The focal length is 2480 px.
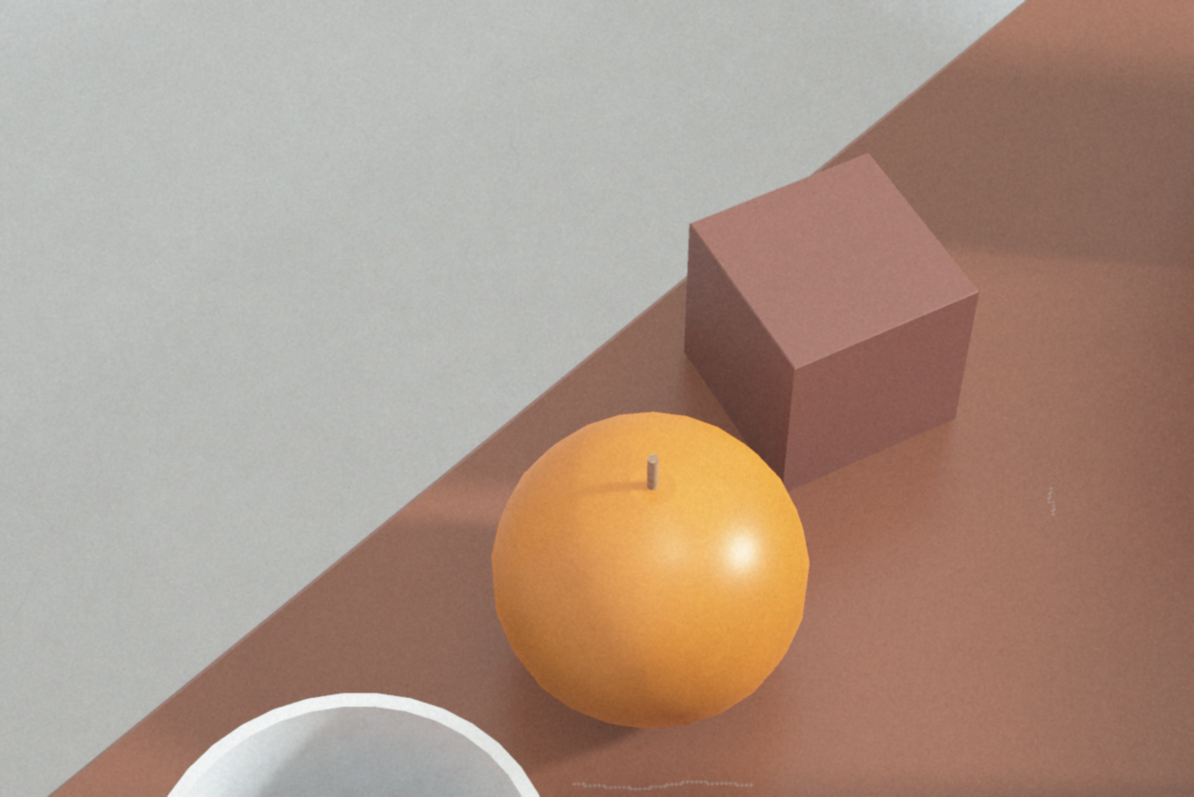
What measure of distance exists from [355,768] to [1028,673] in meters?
0.173

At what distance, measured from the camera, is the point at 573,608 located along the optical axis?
21.30 inches

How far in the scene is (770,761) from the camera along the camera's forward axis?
0.580 metres

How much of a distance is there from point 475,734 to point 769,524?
9.4cm

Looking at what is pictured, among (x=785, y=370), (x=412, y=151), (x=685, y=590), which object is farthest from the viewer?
(x=412, y=151)

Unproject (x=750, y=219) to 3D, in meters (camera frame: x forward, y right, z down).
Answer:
(0.613, 0.038, -0.044)

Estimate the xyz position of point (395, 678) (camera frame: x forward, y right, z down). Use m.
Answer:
(0.594, -0.048, 0.067)

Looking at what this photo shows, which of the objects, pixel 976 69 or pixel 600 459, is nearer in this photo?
pixel 600 459

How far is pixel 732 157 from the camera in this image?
167.5 cm

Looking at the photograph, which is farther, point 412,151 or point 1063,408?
point 412,151

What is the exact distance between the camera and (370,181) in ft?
5.454

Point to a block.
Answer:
[826,320]

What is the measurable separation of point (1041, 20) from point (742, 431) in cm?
17.9

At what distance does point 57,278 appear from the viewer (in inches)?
63.44

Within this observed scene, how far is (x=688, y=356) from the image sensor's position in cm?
65.2

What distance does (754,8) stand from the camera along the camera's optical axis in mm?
1762

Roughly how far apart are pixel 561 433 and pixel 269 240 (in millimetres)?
1021

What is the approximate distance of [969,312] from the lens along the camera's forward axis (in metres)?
0.604
